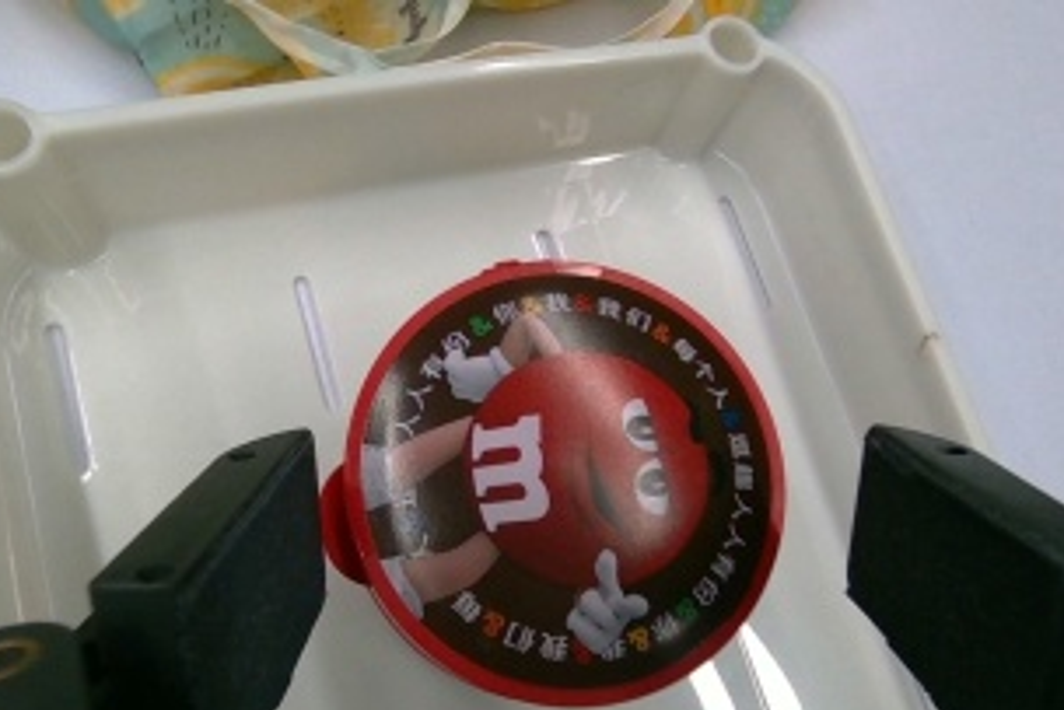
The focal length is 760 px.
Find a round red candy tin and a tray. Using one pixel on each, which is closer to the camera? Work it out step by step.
Round red candy tin: at (554, 494), depth ~ 10.5 cm
Tray: at (162, 260), depth ~ 18.0 cm
Comparison: 10.5 < 18.0
Answer: round red candy tin
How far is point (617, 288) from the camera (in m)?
0.118
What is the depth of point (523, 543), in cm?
10.3
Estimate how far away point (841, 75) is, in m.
0.242
